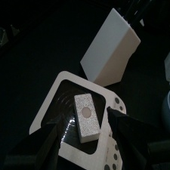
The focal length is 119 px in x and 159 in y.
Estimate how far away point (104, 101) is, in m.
0.262
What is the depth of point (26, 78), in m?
0.351
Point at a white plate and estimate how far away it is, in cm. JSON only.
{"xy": [57, 97], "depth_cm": 25.3}
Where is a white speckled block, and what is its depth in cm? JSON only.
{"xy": [88, 118], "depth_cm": 21.9}
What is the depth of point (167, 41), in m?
0.559
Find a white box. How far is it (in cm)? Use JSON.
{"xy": [112, 47], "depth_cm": 29.9}
